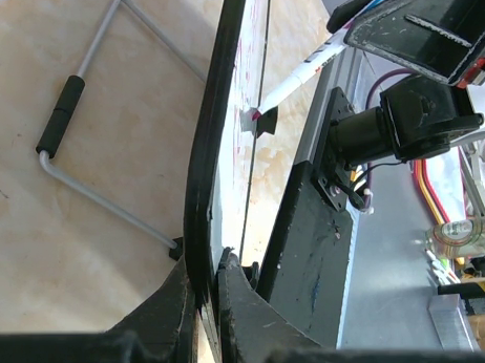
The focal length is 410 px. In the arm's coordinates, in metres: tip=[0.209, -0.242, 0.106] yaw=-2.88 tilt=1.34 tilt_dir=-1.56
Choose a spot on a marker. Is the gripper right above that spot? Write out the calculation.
Marker: pixel (338, 47)
Where the gripper would land: (71, 294)
Error right in the picture ≈ 0.077 m
Error up in the picture ≈ 0.135 m
Picture right, in the arm's axes = (cos(yaw), sin(yaw)) = (cos(-2.88), sin(-2.88)) = (-0.966, -0.259)
Picture up, in the arm's axes = (-sin(yaw), cos(yaw)) = (0.259, -0.966)
Move = error right · picture right + error up · picture up = 0.077 · (-0.966, -0.259) + 0.135 · (0.259, -0.966) = (-0.039, -0.150) m
New position = tip + move = (0.209, -0.242) + (-0.039, -0.150) = (0.170, -0.392) m
Distance to move = √((-0.039)² + (-0.150)²) = 0.155 m
Lined up (within 0.02 m)? 0.155 ≥ 0.02, so no
